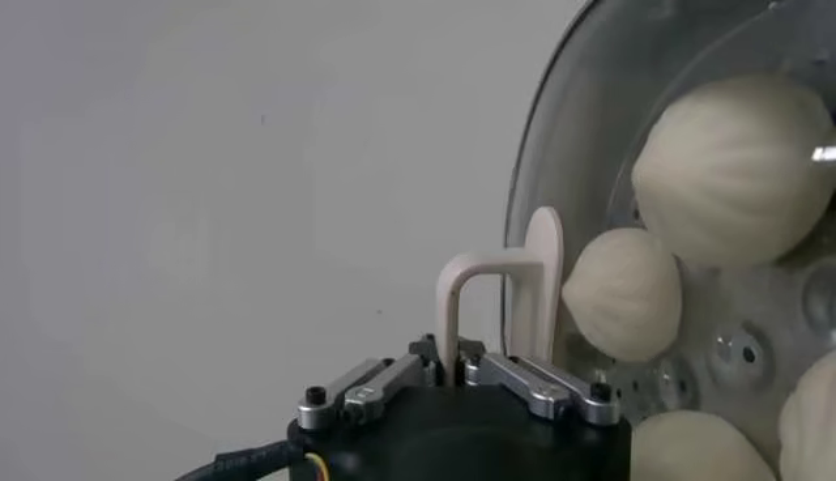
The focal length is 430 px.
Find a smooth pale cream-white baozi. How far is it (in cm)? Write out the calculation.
Location: (622, 290)
Opposite edges: (584, 251), (673, 340)
Span in the image = sqrt((673 - 584)**2 + (340 - 251)**2) = 126 px
True span ~ 6.7 cm
Depth = focal length * true span / span in the image = 430 * 6.7 / 126 = 22.9 cm
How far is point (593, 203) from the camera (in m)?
0.28
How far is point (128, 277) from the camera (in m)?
0.51
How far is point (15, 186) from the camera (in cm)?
48.7
